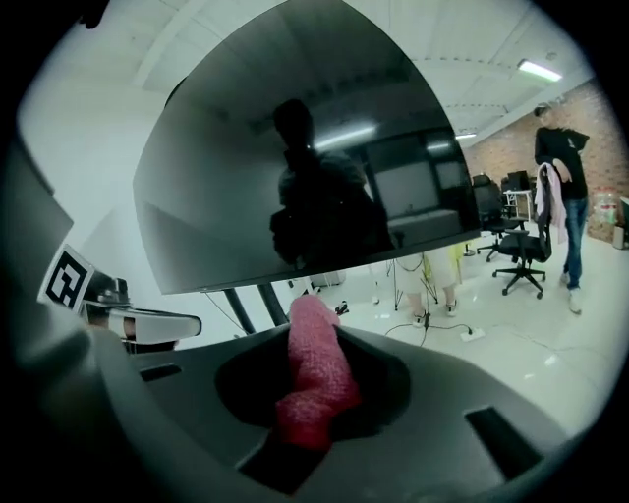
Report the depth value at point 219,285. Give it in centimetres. 36.7 centimetres
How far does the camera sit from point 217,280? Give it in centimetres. 37.6 centimetres
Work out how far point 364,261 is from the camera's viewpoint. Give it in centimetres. 23.3 centimetres
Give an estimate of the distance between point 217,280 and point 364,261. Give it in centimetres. 39.1 centimetres
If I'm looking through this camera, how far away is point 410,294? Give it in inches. 43.2 inches
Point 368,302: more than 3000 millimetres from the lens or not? no
